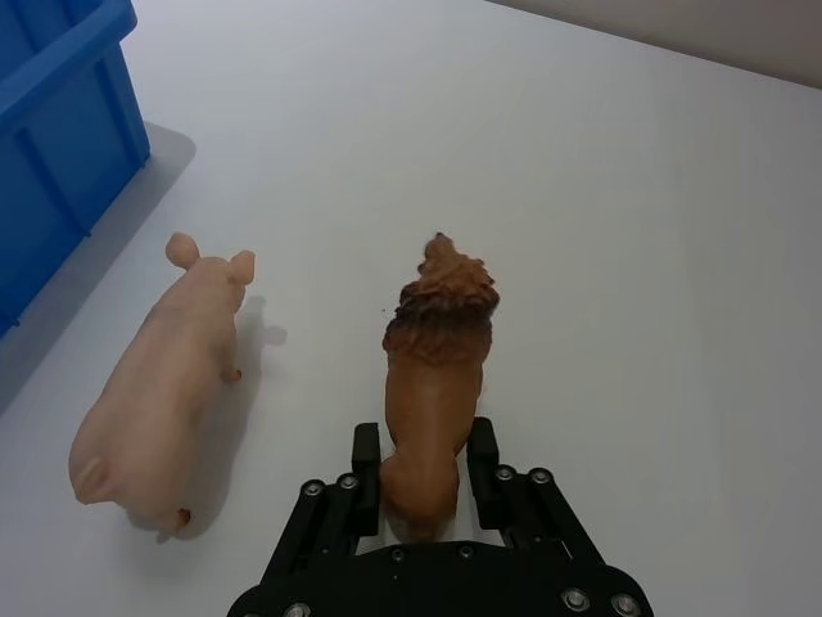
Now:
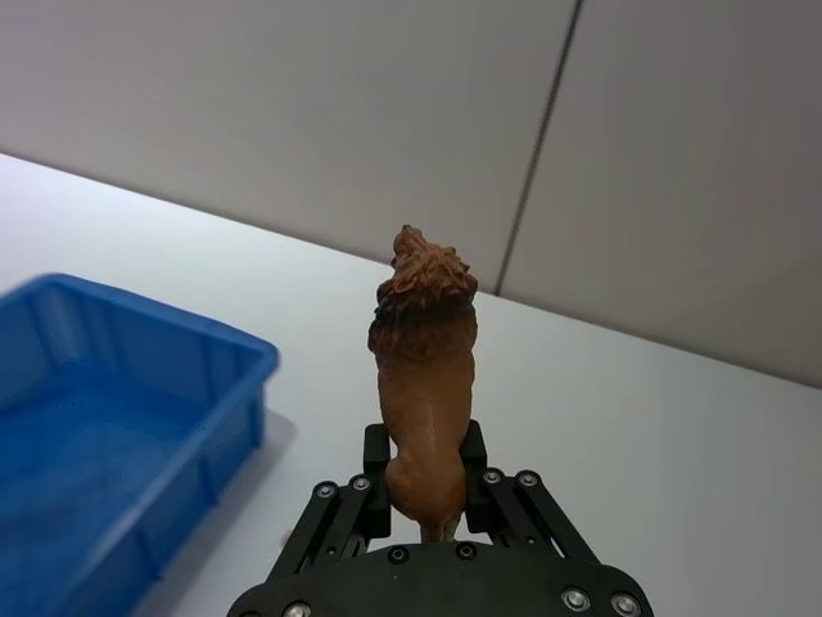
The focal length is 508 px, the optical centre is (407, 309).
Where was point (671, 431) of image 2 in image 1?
[670, 140]
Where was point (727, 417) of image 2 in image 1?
[735, 124]
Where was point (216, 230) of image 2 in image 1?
out of view
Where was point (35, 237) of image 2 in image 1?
out of view
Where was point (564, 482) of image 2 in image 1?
[546, 196]
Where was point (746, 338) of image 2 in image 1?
[768, 29]
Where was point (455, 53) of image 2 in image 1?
out of view
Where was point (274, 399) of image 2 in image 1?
[160, 113]
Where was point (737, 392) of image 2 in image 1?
[747, 99]
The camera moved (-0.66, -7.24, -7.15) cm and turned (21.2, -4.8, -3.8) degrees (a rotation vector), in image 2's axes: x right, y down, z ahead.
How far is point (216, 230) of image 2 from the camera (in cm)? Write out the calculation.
Same point in image 1: out of view, so can't triangulate
Estimated depth ≈ 55.0 cm
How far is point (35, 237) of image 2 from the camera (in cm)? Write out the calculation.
Same point in image 1: out of view, so can't triangulate
Estimated depth ≈ 49.0 cm
